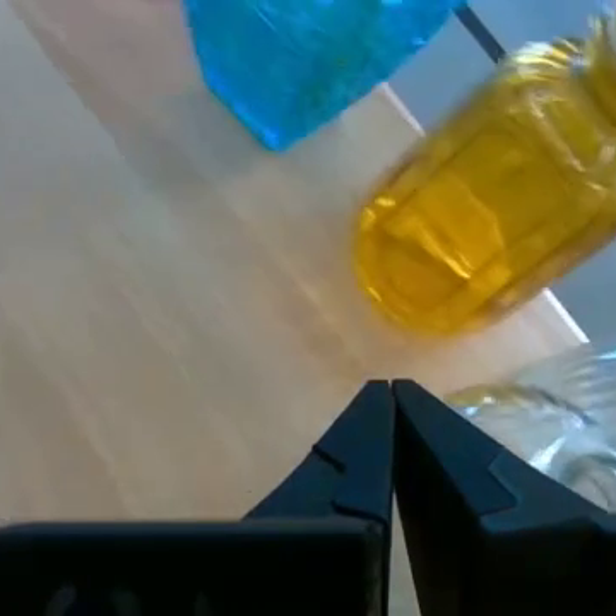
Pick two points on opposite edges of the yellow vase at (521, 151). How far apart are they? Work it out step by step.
Real size ≈ 5.2 cm
Endpoints: (469, 97), (608, 242)
Size in pixels = √((608 − 469)² + (242 − 97)²) = 201 px
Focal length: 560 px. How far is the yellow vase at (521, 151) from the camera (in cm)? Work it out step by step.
Depth = focal length × real size ÷ size in pixels = 560 × 5.2 ÷ 201 = 14.5 cm
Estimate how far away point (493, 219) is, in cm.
15.0
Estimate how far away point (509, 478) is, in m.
0.066
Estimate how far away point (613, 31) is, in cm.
11.9
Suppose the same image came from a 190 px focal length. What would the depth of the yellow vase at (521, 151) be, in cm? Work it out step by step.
Depth = focal length × real size ÷ size in pixels = 190 × 5.2 ÷ 201 = 4.9 cm
